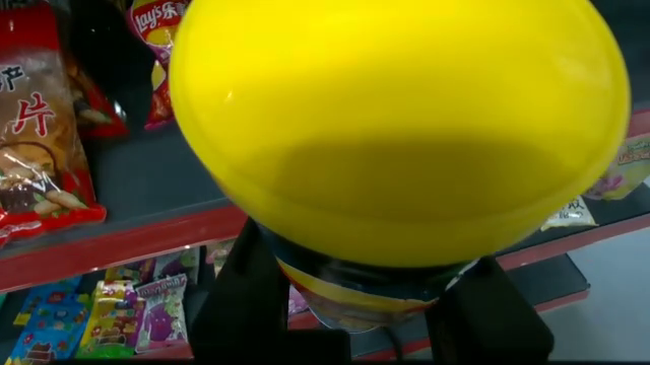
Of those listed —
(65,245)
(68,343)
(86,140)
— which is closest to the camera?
(65,245)

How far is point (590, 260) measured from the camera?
1.242m

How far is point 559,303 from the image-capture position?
108.0 cm

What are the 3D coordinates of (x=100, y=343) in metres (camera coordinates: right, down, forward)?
(-0.457, 0.320, 0.673)

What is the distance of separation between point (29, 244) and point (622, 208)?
1.160 metres

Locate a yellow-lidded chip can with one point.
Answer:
(396, 122)

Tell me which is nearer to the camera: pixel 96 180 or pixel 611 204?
pixel 96 180

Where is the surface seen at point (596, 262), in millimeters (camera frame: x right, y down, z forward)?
(1031, 284, 1240)

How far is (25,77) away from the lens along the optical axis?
0.379 metres

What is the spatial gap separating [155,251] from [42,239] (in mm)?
121

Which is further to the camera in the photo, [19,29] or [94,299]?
[94,299]

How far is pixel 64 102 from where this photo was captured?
0.395 m

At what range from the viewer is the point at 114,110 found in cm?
47.2

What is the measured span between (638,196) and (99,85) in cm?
120.3

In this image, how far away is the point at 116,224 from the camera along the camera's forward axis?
36.1cm

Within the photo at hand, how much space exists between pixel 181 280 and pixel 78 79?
1.483 feet

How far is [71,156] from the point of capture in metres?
0.378

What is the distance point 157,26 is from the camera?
41.2 cm
